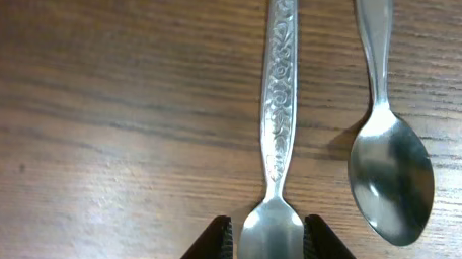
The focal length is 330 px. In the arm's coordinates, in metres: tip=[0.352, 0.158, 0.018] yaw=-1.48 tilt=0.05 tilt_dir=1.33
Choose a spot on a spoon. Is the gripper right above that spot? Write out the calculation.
Spoon: at (389, 165)
Going straight down, the gripper lands at: (271, 176)
Error right in the image ≈ 0.038 m
Error up in the image ≈ 0.013 m
Image right, in the arm's axes = (cos(yaw), sin(yaw)) = (cos(-1.48), sin(-1.48)) = (0.091, -0.996)
Image up, in the arm's axes = (-sin(yaw), cos(yaw)) = (0.996, 0.091)
Move = error right × image right + error up × image up = 0.038 × (0.091, -0.996) + 0.013 × (0.996, 0.091) = (0.016, -0.037) m
New position = tip + move = (0.352, 0.158) + (0.016, -0.037) = (0.368, 0.121) m
Distance to move = √(0.016² + (-0.037)²) = 0.040 m
Lined up (within 0.02 m)? 0.040 ≥ 0.02, so no
